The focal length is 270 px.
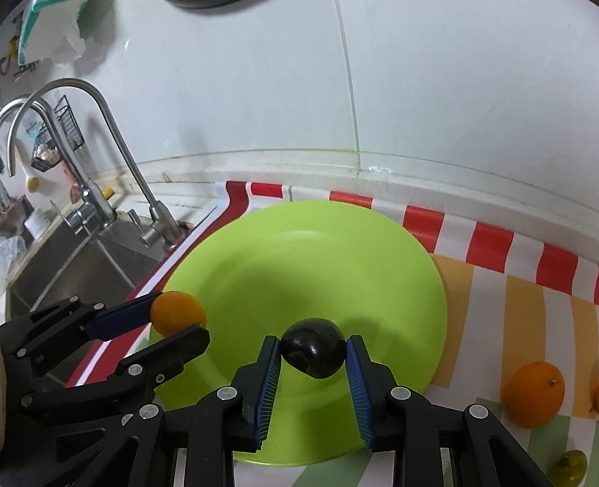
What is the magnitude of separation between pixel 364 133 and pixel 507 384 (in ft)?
0.725

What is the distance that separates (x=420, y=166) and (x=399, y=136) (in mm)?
32

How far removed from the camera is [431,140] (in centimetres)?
18.7

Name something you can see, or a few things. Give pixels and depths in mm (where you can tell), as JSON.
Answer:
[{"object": "green fruit", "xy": [568, 470]}, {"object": "lime-green plate", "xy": [309, 251], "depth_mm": 223}, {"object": "dark plum", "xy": [314, 345], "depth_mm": 105}]

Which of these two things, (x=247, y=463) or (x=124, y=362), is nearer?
(x=124, y=362)

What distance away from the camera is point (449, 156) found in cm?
18.7

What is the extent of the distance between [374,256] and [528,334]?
13.7 centimetres

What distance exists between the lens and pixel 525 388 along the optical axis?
0.286 ft

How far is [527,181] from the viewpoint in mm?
156

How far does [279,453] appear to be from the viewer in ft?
0.344

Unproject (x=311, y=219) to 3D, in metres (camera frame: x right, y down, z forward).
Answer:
(0.011, -0.022, 0.240)

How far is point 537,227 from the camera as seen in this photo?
0.519 feet

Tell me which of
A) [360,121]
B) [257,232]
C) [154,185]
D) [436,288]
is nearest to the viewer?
[436,288]

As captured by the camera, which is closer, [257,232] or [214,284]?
[214,284]

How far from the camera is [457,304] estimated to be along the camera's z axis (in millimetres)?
164

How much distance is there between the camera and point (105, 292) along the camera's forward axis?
30.4 cm

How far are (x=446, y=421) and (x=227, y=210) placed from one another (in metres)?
0.308

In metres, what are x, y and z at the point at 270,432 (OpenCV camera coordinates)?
(-0.017, 0.102, 0.118)
